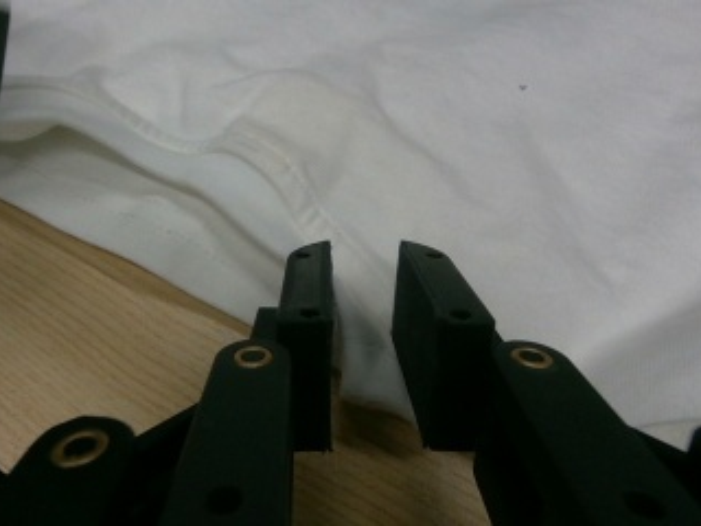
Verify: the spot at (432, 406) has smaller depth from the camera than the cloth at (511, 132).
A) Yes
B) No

A)

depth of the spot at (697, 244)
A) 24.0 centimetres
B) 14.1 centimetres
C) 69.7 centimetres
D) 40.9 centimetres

B)

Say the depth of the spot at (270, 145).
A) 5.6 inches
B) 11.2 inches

A)

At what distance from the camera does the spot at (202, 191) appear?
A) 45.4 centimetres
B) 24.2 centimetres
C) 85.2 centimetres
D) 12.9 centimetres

D)

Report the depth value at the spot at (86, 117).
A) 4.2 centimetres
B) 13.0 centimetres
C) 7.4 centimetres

B)

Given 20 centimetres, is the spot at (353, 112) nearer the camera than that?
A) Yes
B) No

A)

